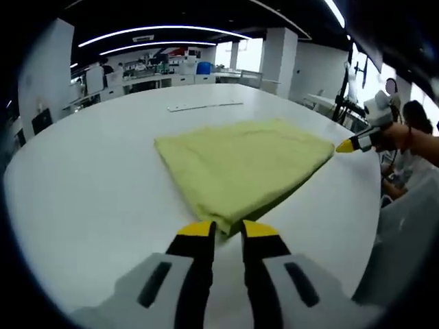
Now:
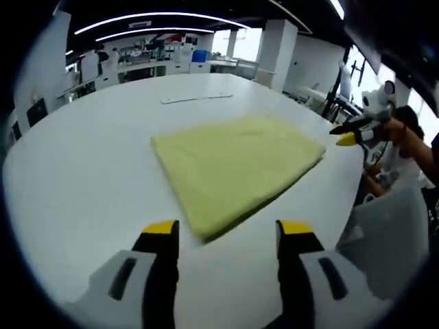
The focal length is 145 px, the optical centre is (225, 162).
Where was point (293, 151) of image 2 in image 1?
[311, 155]
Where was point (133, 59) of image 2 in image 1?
[138, 73]
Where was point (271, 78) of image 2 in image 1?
[276, 87]
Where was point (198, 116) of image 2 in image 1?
[207, 123]
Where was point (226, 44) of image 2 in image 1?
[229, 57]
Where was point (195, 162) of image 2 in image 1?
[206, 169]
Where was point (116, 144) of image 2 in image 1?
[118, 151]
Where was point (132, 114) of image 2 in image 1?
[136, 122]
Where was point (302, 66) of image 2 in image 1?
[305, 74]
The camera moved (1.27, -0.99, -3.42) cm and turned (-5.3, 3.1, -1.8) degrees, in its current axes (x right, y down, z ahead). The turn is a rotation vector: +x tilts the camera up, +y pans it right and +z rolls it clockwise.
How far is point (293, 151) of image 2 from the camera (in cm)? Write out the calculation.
In image 1: (311, 155)
Lens distortion: too large to triangulate
Depth by eye ≈ 32.3 cm
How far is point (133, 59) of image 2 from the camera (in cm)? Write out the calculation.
In image 1: (138, 73)
Lens distortion: too large to triangulate
Depth by eye ≈ 230.8 cm
